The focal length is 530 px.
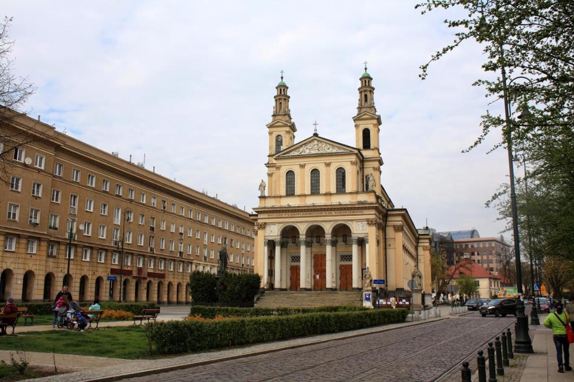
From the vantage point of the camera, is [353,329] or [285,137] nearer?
[353,329]

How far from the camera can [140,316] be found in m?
25.8

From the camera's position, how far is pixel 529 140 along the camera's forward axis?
49.9 feet

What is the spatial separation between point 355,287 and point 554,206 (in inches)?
1014

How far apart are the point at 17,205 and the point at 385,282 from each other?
112ft

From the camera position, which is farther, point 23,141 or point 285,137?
point 285,137

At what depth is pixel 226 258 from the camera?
4062 cm

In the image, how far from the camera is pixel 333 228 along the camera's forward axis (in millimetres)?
52375

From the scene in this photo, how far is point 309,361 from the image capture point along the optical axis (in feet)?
47.1

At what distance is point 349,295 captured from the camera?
157ft

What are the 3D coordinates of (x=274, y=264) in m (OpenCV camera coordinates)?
(-1.28, 7.63, 54.69)

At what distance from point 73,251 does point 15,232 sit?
7.89 metres

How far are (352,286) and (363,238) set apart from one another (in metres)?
5.17

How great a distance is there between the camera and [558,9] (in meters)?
11.6

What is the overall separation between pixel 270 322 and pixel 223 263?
2127cm

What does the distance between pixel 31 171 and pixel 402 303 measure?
33853 mm

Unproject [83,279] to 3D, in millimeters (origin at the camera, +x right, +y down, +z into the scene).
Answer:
(-20002, 8692, 51906)

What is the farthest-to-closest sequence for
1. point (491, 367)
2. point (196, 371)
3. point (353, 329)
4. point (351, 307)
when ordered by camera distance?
point (351, 307) > point (353, 329) > point (196, 371) > point (491, 367)

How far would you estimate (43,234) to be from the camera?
46062mm

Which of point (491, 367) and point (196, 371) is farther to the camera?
point (196, 371)

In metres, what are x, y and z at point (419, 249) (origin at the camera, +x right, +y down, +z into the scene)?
(19.37, 8.46, 77.06)

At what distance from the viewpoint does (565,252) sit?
1090 inches

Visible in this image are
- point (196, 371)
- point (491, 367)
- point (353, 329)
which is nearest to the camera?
point (491, 367)
